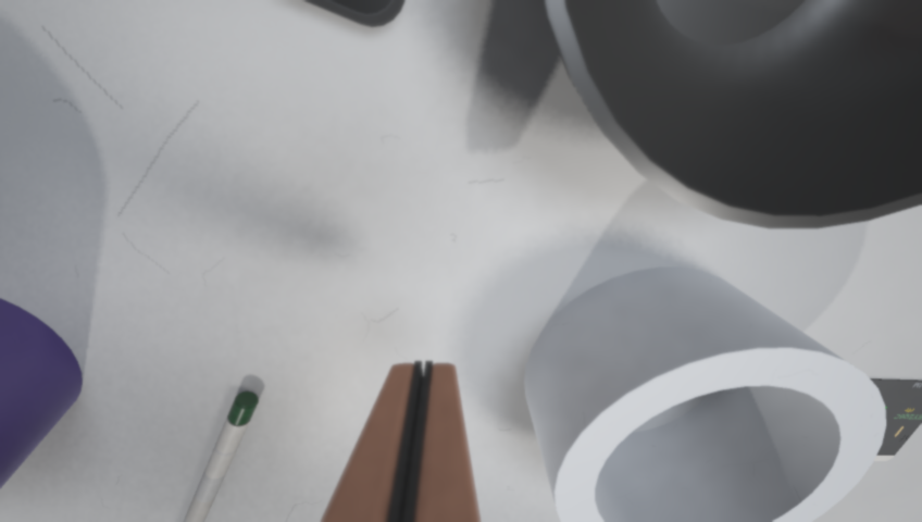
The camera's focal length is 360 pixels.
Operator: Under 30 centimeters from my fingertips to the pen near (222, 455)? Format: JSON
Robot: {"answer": true}
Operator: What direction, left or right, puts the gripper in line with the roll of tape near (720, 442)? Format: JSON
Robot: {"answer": "right"}
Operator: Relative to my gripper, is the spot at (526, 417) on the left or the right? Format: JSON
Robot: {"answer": "right"}
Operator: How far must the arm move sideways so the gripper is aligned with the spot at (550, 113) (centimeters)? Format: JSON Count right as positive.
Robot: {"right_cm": 4}
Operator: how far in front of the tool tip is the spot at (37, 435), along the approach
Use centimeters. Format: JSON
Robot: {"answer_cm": 2}
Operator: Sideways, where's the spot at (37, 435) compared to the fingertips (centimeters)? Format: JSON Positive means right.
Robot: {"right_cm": -14}
